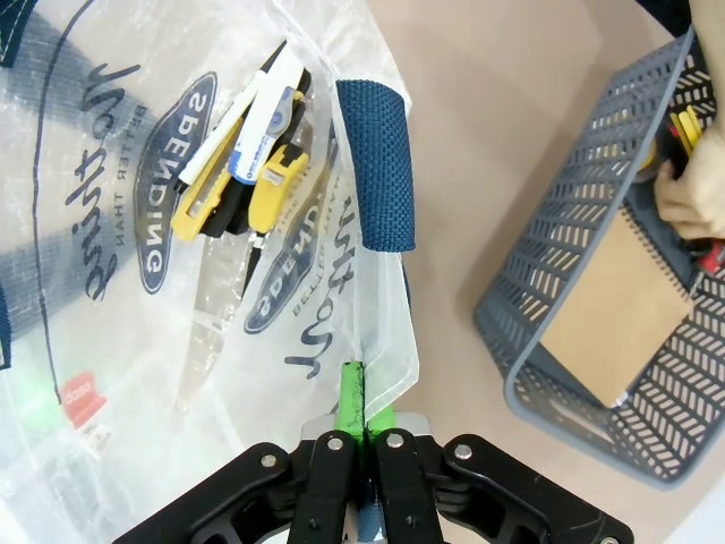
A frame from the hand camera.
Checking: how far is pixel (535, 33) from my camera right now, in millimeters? 260 mm
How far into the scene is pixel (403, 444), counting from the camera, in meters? 0.098 m
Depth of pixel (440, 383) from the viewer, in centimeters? 32.3 cm
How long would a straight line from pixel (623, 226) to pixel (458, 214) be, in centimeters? 13.6 cm
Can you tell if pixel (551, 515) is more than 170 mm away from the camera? no
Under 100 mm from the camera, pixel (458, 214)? no
